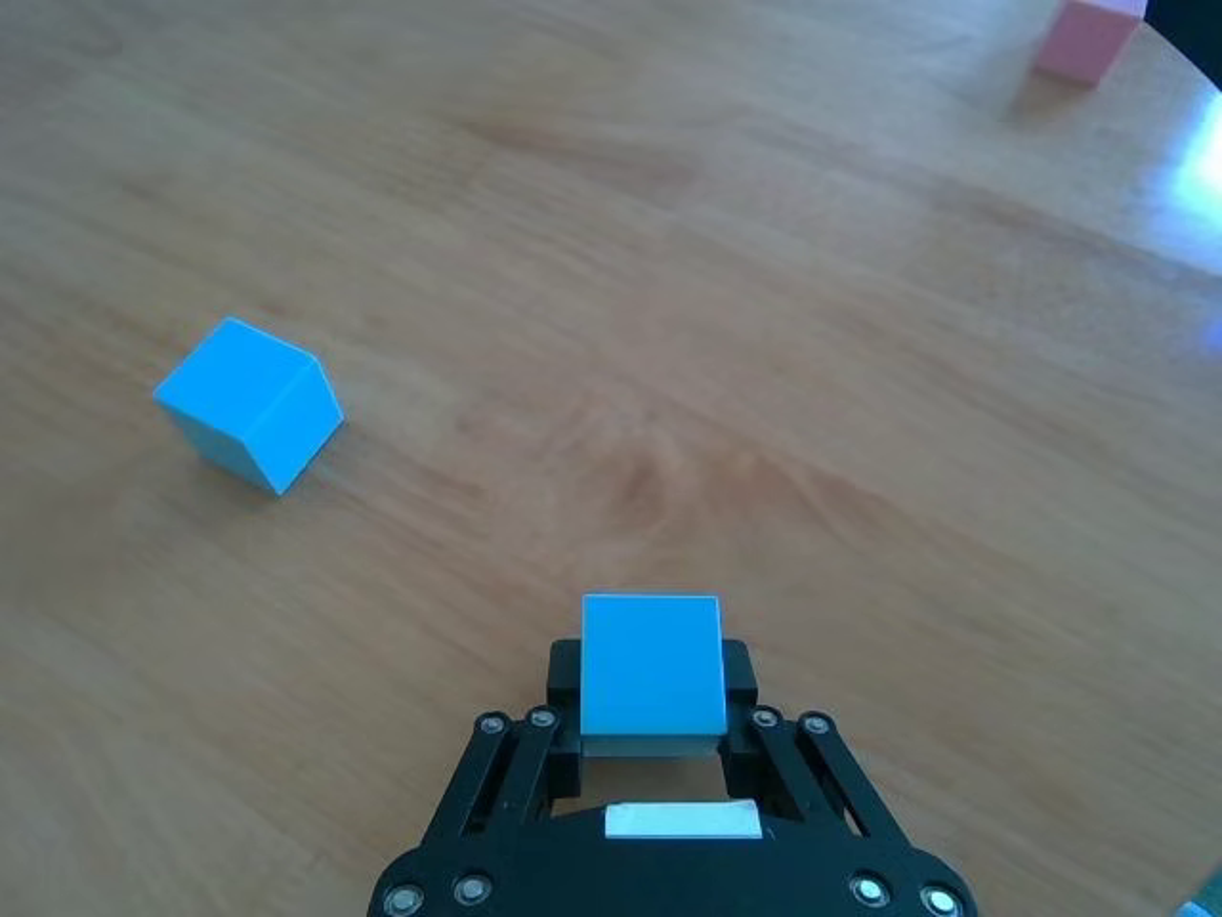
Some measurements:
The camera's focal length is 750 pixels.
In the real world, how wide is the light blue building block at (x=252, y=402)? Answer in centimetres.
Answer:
4.1
